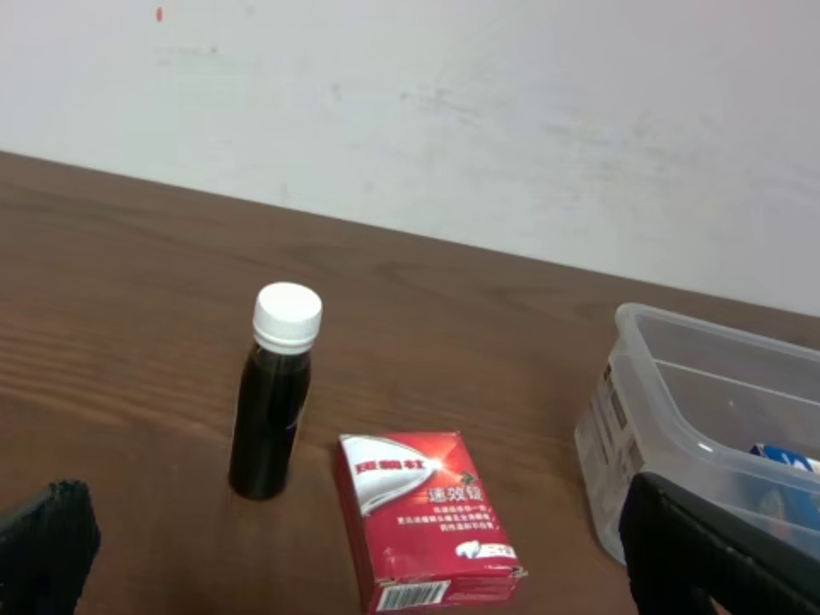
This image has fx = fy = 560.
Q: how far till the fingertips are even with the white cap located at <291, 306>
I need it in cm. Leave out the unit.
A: 14.4
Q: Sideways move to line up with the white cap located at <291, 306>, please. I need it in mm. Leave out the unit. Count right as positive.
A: -23
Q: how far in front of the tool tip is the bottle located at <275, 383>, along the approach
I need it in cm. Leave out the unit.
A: 13.9
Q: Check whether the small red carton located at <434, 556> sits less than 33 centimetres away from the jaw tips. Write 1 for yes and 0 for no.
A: 1
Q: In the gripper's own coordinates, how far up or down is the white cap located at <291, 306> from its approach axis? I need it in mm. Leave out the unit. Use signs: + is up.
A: -32
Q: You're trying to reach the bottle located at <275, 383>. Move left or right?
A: left
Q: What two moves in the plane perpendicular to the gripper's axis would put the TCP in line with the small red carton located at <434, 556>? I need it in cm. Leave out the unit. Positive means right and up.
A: 4.0, -13.3
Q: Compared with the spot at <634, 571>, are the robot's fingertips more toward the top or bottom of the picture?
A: top
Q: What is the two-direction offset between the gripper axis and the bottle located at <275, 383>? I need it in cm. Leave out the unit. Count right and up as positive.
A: -3.1, -6.8
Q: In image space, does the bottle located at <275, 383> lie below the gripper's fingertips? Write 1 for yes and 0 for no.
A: 0
